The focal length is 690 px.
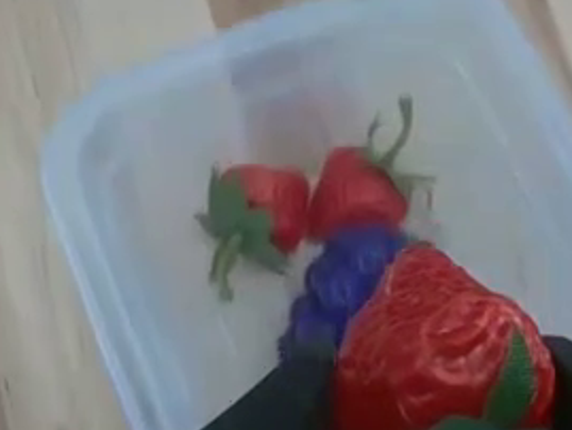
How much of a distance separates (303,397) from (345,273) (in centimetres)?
11.1

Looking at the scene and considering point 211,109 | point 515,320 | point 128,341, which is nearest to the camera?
point 515,320

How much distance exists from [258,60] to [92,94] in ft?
0.131

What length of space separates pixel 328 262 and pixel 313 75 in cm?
5.2

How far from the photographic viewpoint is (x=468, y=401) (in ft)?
0.269

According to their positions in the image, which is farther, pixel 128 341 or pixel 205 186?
pixel 205 186

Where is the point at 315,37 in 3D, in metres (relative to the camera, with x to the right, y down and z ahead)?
(0.008, -0.044, 0.174)

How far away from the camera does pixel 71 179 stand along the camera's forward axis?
161mm

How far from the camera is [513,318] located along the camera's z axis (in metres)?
0.085

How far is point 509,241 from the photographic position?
248 mm

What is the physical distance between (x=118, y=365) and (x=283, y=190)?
84 mm

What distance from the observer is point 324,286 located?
0.636 feet

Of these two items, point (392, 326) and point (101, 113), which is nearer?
point (392, 326)

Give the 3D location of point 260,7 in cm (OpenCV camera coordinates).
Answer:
(-0.9, -7.8, 26.6)

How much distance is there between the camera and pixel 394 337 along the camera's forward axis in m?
0.089

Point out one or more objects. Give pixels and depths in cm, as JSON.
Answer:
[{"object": "red strawberry", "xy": [436, 365], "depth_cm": 8.3}]

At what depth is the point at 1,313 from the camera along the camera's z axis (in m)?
0.237

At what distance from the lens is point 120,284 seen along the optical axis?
0.519ft
